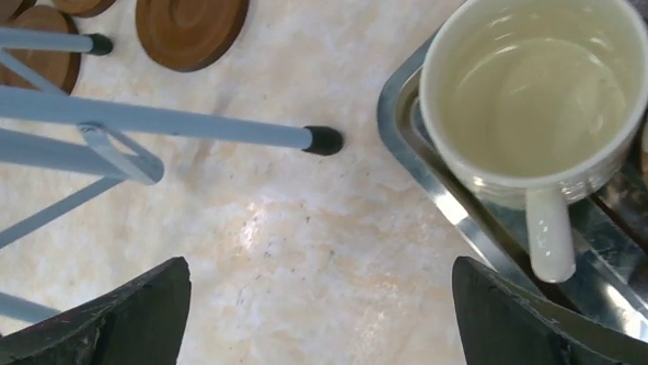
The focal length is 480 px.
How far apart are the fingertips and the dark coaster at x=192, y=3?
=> 0.313 metres.
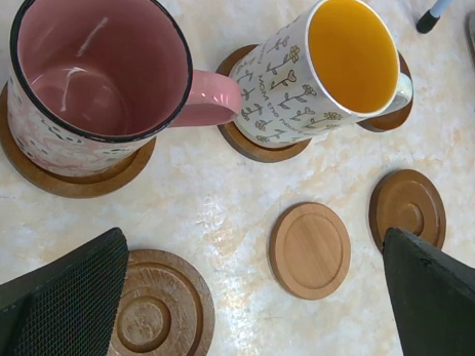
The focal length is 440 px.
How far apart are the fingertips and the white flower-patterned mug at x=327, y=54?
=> 0.243 metres.
